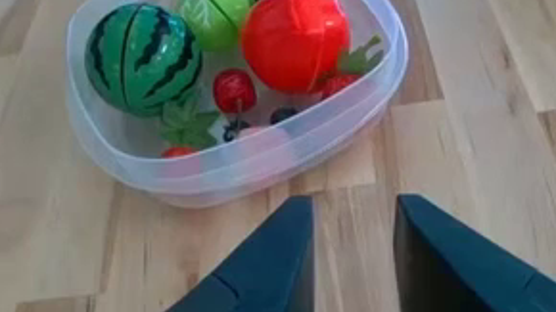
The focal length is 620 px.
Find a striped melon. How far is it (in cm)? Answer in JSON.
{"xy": [144, 56], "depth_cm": 30.3}
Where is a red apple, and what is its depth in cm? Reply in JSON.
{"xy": [296, 37], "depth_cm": 30.4}
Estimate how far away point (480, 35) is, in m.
0.361
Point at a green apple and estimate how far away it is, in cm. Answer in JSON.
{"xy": [221, 8], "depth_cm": 32.7}
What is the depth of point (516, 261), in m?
0.078
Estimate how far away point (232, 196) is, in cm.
29.4
